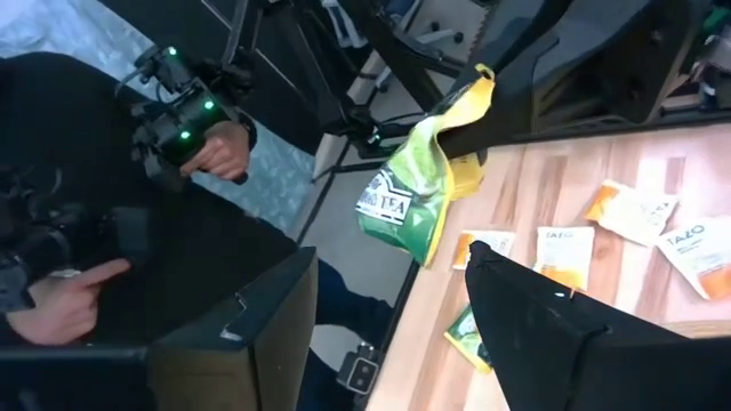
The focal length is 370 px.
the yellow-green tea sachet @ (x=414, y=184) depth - 11.8 centimetres.
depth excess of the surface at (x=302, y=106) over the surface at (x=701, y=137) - 240.0 centimetres.
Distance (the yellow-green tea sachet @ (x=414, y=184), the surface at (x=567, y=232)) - 43.6 centimetres.
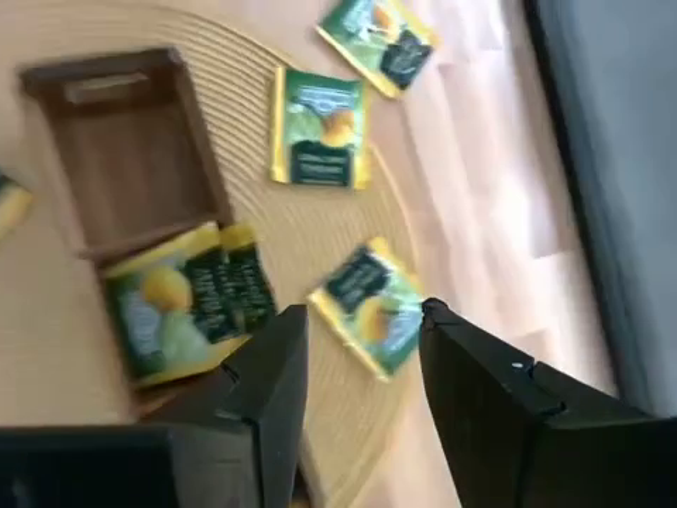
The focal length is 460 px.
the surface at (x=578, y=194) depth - 37.6 centimetres.
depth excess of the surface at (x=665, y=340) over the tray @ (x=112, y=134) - 17.4 centimetres.
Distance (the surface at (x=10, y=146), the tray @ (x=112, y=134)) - 5.3 centimetres.
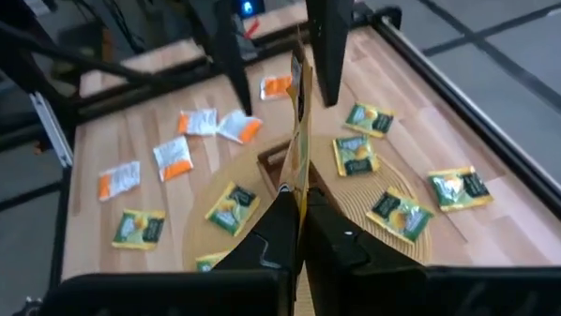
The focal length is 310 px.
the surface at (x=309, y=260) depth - 9.0 centimetres.
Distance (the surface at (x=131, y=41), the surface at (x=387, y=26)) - 147.4 centimetres.
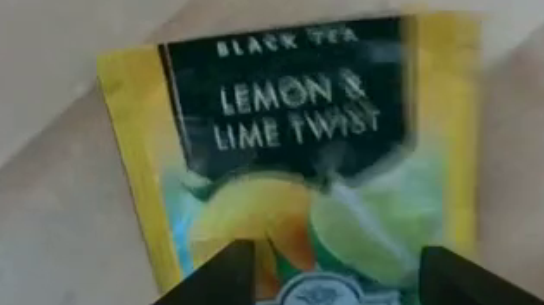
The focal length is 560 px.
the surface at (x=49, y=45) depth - 9.9 centimetres.
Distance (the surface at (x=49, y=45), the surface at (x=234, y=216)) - 4.4 centimetres.
